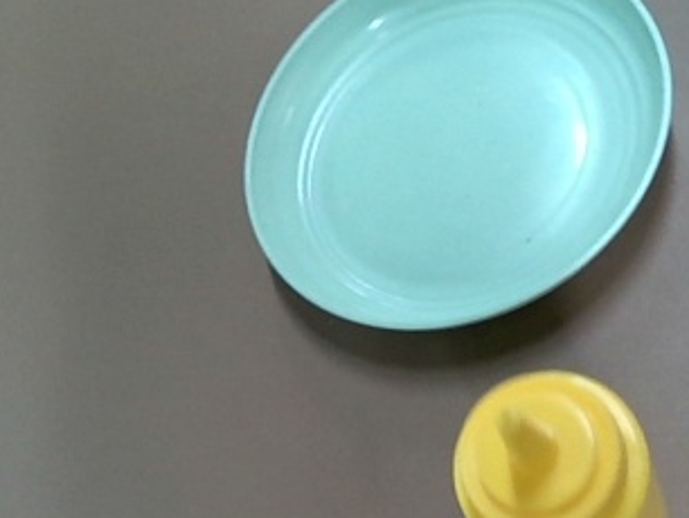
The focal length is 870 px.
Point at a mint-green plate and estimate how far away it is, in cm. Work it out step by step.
Pixel: (460, 136)
Endpoints: (256, 235), (659, 33)
Size in pixels = √((659 - 256)² + (235 - 33)²) = 451 px
Actual size ≈ 19.8 cm
Depth = focal length · actual size / size in pixels = 870 · 19.8 / 451 = 38.2 cm
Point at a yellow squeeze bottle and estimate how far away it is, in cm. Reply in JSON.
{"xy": [555, 485], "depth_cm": 19.3}
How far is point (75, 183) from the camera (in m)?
0.490
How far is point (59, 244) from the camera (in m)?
0.479
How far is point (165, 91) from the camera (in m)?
0.489
